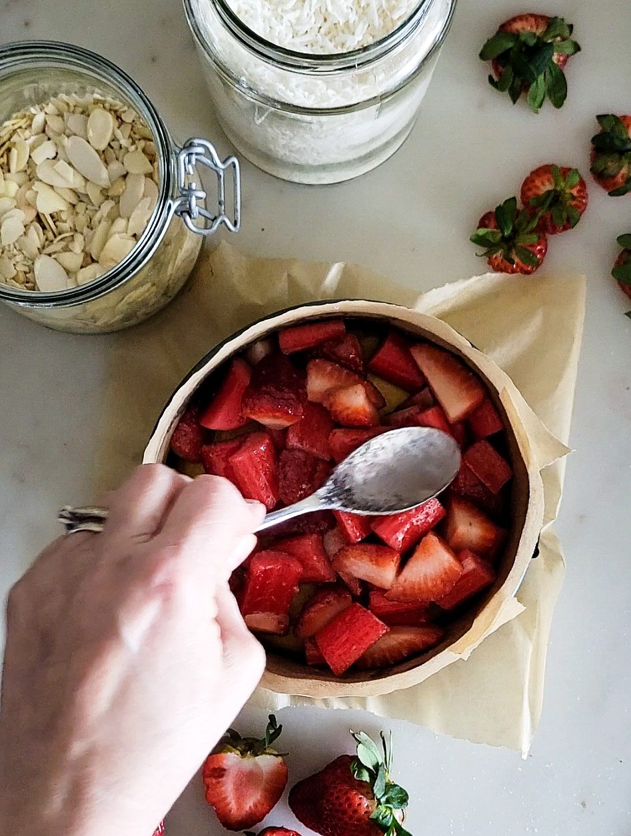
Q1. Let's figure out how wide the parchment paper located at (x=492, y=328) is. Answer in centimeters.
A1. 23.2

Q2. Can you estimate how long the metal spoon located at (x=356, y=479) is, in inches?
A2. 6.9

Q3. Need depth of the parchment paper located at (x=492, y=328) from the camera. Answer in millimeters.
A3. 600

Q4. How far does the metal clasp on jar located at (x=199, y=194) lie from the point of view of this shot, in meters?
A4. 0.527

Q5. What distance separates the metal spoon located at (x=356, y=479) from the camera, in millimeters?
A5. 570

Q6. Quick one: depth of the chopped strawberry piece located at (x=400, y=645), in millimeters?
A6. 574

